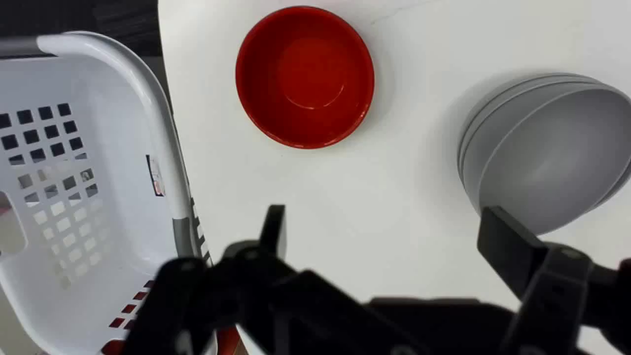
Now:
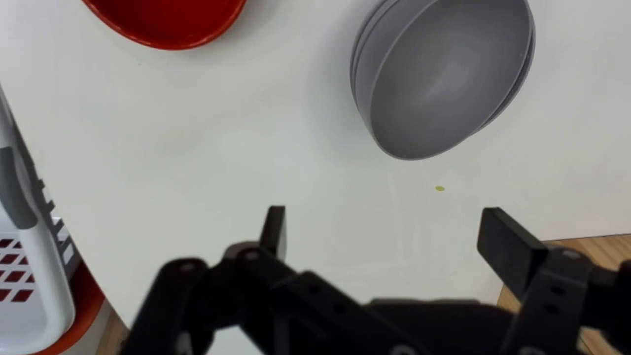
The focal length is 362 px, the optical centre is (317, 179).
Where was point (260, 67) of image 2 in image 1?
[375, 155]
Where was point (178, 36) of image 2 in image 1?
[315, 139]
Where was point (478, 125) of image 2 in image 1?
[590, 208]
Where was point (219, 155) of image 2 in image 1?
[338, 226]
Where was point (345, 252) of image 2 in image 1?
hidden
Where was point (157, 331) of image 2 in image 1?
on the gripper
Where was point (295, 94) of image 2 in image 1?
[405, 176]
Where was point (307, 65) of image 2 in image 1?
[417, 152]
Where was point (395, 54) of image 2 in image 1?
[499, 141]
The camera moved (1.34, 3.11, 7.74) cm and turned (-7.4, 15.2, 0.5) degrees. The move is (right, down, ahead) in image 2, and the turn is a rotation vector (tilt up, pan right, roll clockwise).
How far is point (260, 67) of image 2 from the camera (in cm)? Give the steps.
Same point in image 1: (375, 155)
Lens distortion: small
Corrected for the turn = (375, 155) rotated by (7.4, -15.2, -0.5) degrees = (278, 107)
Disparity in y = 107 - 67 = 40 px
Pixels from centre = 107 - 179 = -72 px
Depth = (focal length × move down - pixels from centre × move ahead) / disparity = (362 × 3.11 - (-72) × 7.74) / 40 = (1125.82 - (-557.28)) / 40 = 1683.1 / 40 = 42.1 cm
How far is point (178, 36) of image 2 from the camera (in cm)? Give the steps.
Same point in image 1: (315, 139)
Lens distortion: small
Corrected for the turn = (315, 139) rotated by (7.4, -15.2, -0.5) degrees = (215, 88)
Disparity in y = 88 - 36 = 52 px
Pixels from centre = 88 - 179 = -91 px
Depth = (focal length × move down - pixels from centre × move ahead) / disparity = (362 × 3.11 - (-91) × 7.74) / 52 = (1125.82 - (-704.34)) / 52 = 1830.16 / 52 = 35.2 cm
